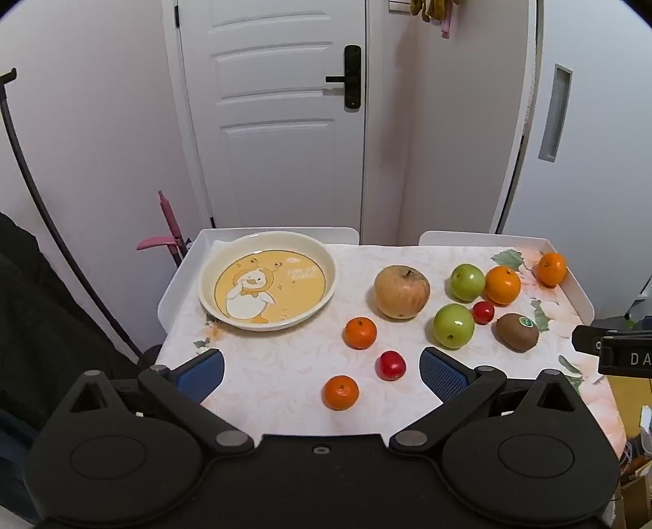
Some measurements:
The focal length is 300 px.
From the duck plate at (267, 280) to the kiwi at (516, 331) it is 35.7 centimetres.
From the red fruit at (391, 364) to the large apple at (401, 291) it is 9.0 centimetres.
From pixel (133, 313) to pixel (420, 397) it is 99.1 centimetres.
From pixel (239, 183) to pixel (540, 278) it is 127.9 centimetres.
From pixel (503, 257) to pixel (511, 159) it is 18.6 centimetres.
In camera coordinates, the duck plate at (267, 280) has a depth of 44.6 centimetres.
